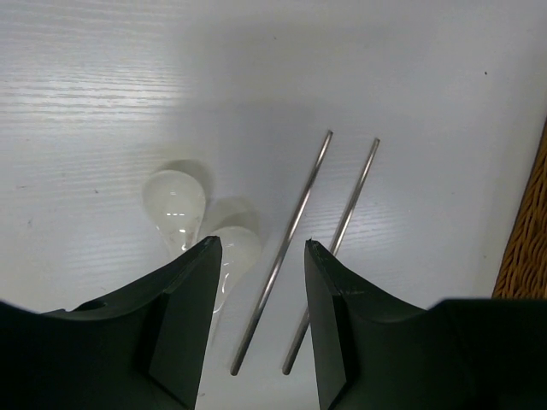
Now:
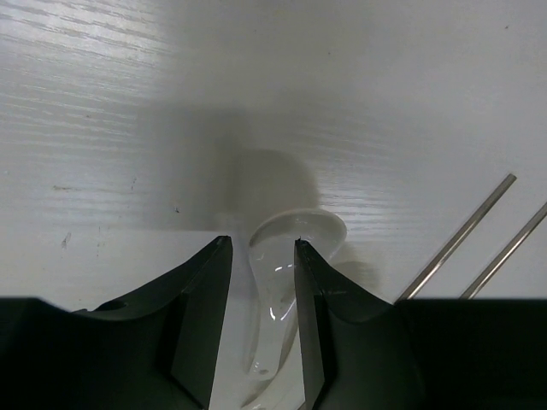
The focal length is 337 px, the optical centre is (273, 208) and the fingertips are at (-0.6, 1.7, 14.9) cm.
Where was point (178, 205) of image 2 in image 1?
[96, 188]
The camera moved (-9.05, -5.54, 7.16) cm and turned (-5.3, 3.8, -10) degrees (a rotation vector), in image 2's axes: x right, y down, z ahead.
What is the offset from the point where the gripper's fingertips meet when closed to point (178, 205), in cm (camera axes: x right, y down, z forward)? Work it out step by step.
Same point in image 1: (96, 188)
Lens distortion: small
Without the rotation = (96, 188) rotated by (5.3, -3.8, 10) degrees = (73, 121)
Shift in x = 73 − 178 = -105 px
Pixels from centre = 73 − 273 = -200 px
Depth = (focal length × move right − pixels from centre × move ahead) ÷ shift = (337 × (-9.05) − (-200) × 7.16) ÷ (-105) = (-3049.85 − (-1432)) ÷ (-105) = -1617.85 ÷ (-105) = 15.4 cm
Right of the camera = (x − centre x) × depth ÷ focal length = (178 − 273) × 15.4 ÷ 337 = -4.3 cm
Down from the camera = (y − centre y) × depth ÷ focal length = (205 − 208) × 15.4 ÷ 337 = -0.1 cm
From the fingertips = (right, down, depth) − fingertips = (-4.3, -0.1, 15.4) − (-0.6, 1.7, 14.9) = (-3.7, -1.8, 0.5) cm
Between the fingers? no
